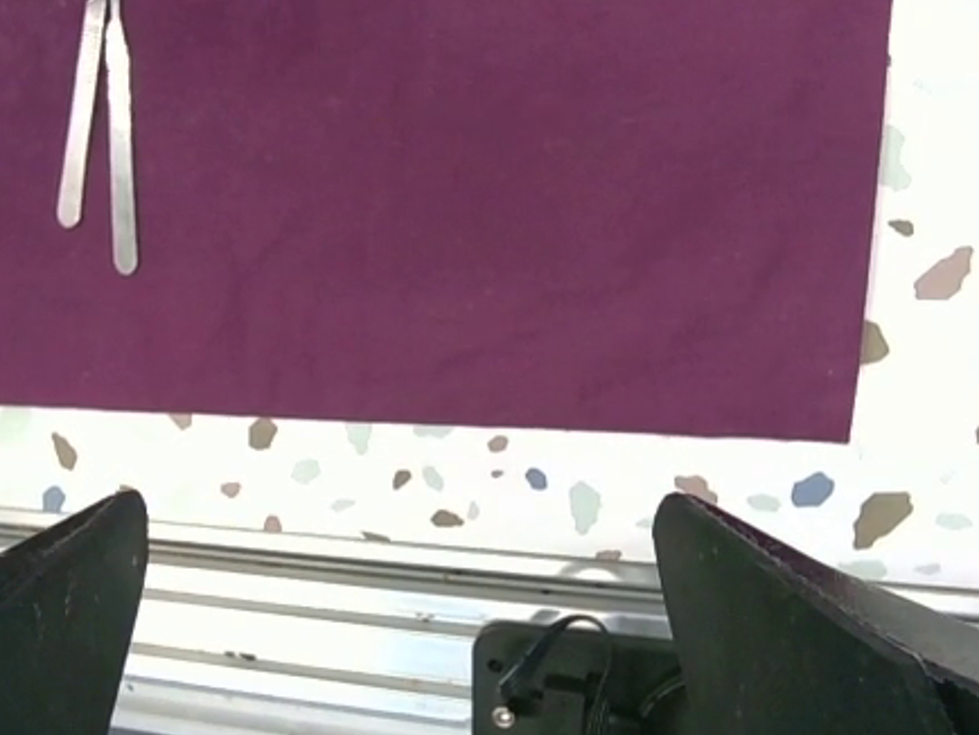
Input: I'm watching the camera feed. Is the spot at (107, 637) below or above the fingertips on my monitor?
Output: below
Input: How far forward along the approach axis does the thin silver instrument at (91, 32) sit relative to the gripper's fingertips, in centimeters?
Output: 26.3
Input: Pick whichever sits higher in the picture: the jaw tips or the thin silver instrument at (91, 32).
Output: the thin silver instrument at (91, 32)
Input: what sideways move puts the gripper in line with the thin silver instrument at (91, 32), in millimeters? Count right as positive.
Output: -128
